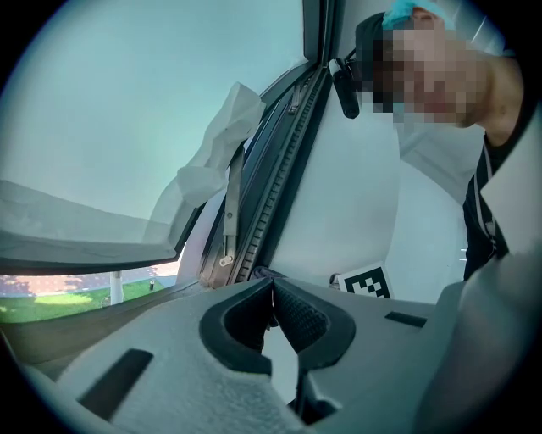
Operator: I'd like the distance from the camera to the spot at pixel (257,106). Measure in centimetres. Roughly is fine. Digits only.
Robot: 23
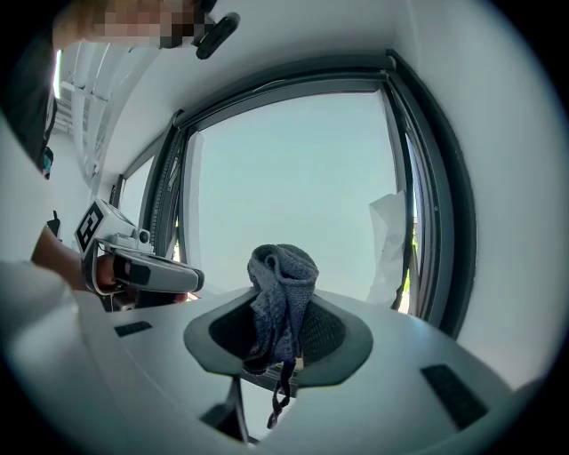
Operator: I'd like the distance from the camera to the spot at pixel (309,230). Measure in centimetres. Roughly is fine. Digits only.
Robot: 37
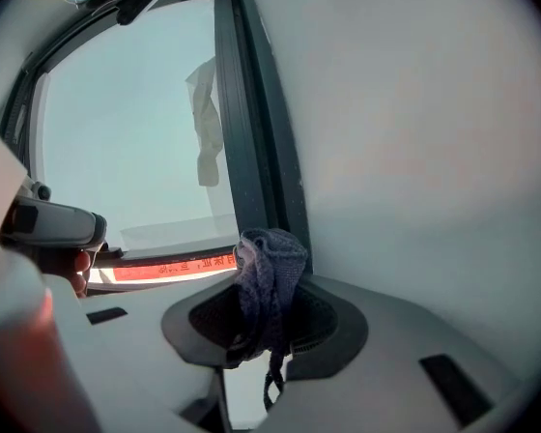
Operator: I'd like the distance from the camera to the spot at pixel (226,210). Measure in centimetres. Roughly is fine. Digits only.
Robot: 33
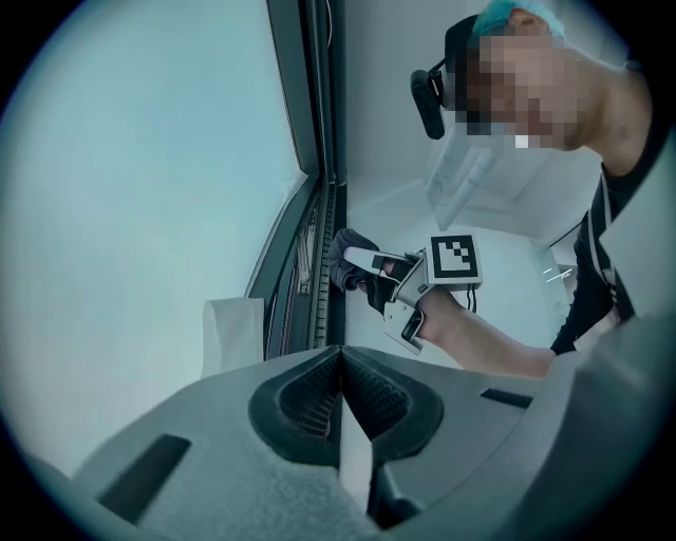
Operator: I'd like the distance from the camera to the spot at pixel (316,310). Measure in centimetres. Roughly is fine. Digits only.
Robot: 26
